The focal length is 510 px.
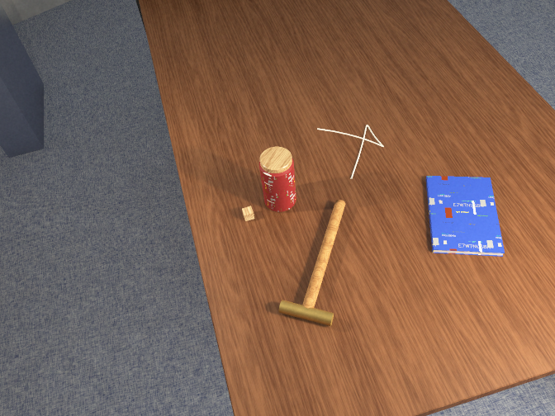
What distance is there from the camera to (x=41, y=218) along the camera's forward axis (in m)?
2.308

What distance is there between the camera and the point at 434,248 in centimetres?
113.5

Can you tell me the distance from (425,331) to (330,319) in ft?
0.623

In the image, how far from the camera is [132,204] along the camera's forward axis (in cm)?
231.9

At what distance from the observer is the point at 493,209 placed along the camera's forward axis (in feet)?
3.895

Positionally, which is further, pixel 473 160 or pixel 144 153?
pixel 144 153

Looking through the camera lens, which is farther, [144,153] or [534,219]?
[144,153]

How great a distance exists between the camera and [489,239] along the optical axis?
1.137 meters

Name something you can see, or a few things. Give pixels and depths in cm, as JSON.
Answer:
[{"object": "book", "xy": [463, 216], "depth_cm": 118.0}, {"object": "jar", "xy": [277, 178], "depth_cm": 114.4}, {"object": "hammer", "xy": [317, 276], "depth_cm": 109.9}]

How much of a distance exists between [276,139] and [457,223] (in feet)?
1.698

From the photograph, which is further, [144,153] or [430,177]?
[144,153]

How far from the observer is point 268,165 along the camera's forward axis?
1.133 metres

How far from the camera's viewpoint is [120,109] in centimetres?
273.7

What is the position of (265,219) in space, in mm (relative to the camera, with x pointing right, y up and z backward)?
(-29, -29, -1234)

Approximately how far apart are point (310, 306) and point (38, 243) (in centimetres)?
160.6

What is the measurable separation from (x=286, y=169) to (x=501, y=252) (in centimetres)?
49.7

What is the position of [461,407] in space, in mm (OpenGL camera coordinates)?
(595, -646, -1679)

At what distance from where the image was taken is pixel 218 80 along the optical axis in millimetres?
1579
